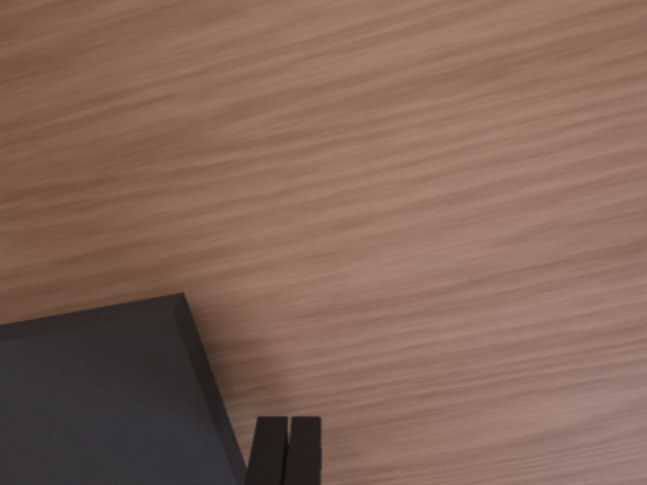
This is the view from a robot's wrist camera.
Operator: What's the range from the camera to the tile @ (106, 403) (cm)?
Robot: Approximately 11.8cm.
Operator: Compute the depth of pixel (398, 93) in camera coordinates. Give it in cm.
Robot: Approximately 9.7cm.
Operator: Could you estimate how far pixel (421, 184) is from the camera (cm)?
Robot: Approximately 10.5cm.
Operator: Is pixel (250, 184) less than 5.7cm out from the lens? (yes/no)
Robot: No.
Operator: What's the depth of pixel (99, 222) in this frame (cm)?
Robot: Approximately 10.9cm.
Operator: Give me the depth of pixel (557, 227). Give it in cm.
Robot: Approximately 10.8cm.
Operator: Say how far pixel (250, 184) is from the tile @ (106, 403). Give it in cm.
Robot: Approximately 6.7cm.
